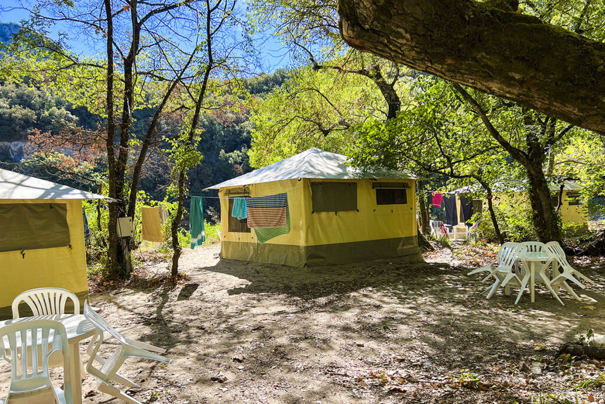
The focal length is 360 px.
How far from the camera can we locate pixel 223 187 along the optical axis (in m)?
9.07

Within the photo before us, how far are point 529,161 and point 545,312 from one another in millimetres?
2831

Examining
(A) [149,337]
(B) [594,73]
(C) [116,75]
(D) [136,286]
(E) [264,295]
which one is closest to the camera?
(B) [594,73]

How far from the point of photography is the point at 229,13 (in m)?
7.57

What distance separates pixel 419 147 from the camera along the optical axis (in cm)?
738

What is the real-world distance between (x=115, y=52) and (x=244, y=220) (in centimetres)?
473

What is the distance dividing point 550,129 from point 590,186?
2.62 meters

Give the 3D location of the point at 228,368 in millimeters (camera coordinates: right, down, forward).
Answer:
(-627, 1405, 3051)

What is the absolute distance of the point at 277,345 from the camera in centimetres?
352

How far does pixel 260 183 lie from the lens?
8000 mm

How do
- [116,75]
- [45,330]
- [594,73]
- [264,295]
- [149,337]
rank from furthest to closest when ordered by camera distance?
[116,75] > [264,295] > [149,337] > [45,330] > [594,73]

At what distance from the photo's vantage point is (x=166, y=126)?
971cm

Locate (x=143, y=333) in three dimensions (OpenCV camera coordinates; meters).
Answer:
(-1.78, 1.48, 4.05)

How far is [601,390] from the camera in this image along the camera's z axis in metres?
2.24

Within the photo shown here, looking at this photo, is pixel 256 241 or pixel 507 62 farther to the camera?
pixel 256 241

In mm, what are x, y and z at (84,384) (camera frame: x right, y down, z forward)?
(-1706, 1426, 2826)

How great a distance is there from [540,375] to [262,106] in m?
11.4

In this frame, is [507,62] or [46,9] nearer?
[507,62]

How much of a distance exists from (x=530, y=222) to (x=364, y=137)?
4567mm

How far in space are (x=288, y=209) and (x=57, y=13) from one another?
19.9 feet

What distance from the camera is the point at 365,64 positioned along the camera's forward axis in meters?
7.57

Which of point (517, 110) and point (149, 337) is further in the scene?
point (517, 110)

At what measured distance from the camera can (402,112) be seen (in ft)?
23.2
